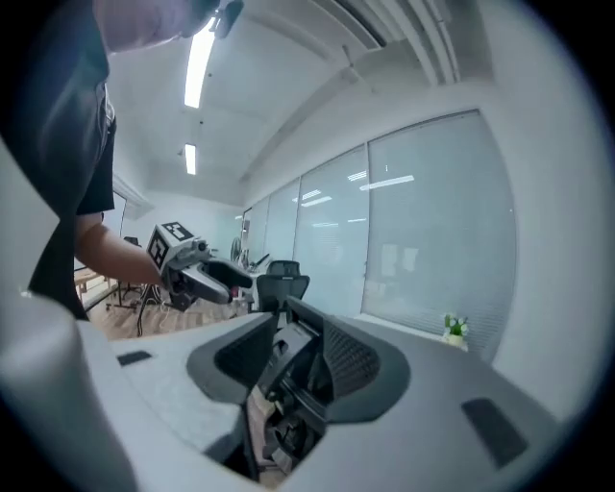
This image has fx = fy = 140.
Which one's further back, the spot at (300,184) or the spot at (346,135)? The spot at (300,184) is deeper.
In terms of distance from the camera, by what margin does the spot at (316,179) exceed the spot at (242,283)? 1.61 m, approximately.
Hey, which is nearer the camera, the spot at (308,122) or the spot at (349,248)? the spot at (349,248)
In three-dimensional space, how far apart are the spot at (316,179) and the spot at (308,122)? ~1.18 m
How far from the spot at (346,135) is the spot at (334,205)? Best guess: 0.87 m.
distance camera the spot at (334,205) Maybe 1.59 m.
